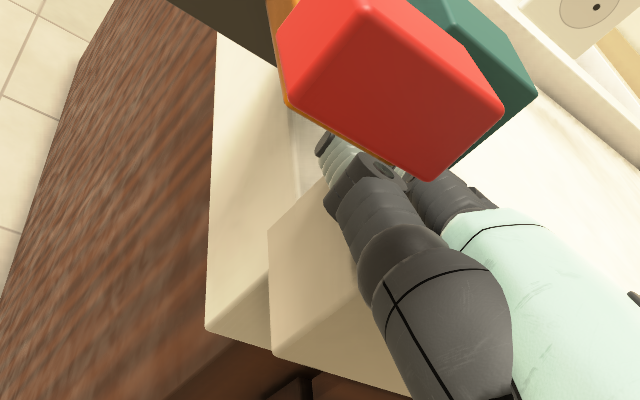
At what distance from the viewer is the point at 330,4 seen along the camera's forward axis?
0.093 metres

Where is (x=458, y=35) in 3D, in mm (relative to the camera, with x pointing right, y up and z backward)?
(49, 59, -209)

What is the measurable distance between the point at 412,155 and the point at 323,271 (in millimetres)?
72

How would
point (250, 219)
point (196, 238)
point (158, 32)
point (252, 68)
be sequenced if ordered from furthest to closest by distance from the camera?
point (158, 32), point (196, 238), point (252, 68), point (250, 219)

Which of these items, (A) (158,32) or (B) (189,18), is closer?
(B) (189,18)

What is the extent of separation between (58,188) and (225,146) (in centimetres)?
82.3

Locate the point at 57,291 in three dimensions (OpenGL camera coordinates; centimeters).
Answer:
(-31.2, -10.9, -69.6)

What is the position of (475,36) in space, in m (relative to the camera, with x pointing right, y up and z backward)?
(0.057, 0.060, -0.214)

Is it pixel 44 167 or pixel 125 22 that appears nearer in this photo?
pixel 125 22

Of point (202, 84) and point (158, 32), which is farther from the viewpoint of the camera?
point (158, 32)

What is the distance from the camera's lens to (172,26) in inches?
30.13

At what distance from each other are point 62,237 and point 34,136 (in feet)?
1.972

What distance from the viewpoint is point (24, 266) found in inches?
37.59

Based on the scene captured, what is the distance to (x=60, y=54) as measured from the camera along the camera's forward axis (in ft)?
4.961

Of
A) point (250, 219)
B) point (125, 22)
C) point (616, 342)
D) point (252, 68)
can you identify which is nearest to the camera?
point (616, 342)

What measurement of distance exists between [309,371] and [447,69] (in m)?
0.285

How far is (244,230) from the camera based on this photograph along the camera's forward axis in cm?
21.9

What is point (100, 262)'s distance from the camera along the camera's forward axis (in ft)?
1.949

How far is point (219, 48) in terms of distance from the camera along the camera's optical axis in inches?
13.30

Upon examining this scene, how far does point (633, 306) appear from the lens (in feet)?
0.324

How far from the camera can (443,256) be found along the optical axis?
11.8cm

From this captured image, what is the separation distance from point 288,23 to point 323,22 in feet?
0.045

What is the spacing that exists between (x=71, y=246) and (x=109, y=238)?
0.527 ft
